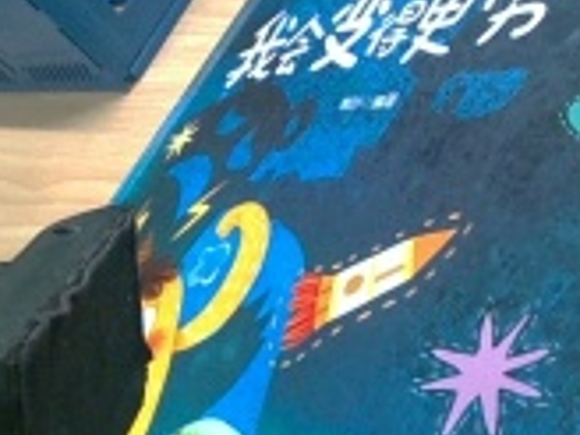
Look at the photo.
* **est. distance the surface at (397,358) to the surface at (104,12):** 10 in.
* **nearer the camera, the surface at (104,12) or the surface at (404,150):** The surface at (404,150).
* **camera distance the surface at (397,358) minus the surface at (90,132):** -9 in.
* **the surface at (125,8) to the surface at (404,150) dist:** 8 in.
